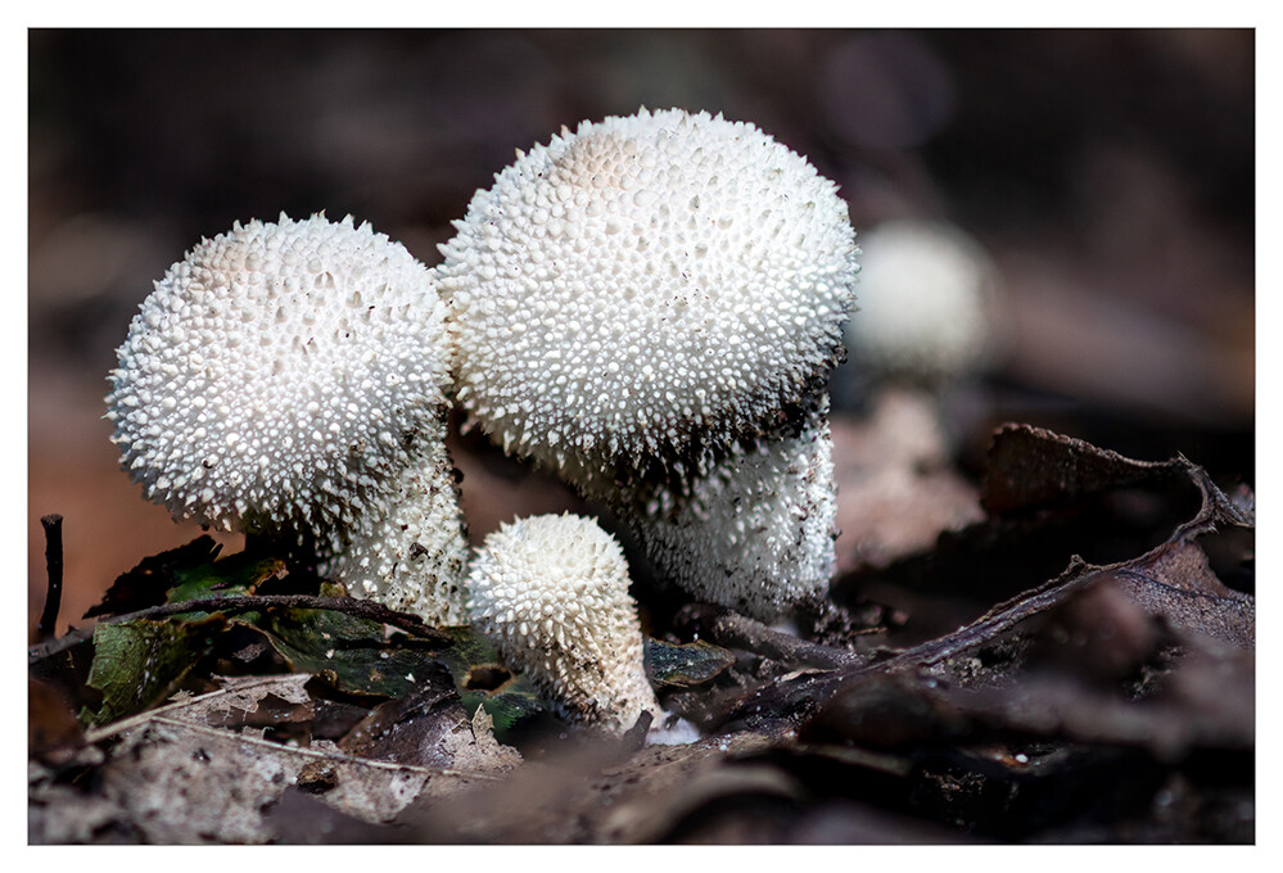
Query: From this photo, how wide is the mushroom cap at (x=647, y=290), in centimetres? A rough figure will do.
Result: Around 4 centimetres across.
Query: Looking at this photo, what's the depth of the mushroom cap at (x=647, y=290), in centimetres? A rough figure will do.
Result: About 11 centimetres from the camera.
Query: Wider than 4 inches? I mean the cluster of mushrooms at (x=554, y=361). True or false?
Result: False.
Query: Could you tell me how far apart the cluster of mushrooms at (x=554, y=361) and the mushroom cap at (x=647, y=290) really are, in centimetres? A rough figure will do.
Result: Roughly 1 centimetre.
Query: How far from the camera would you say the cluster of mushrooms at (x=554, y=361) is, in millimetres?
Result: Approximately 114 millimetres.
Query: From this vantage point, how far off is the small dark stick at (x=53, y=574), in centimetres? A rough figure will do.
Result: I'd say 12 centimetres.
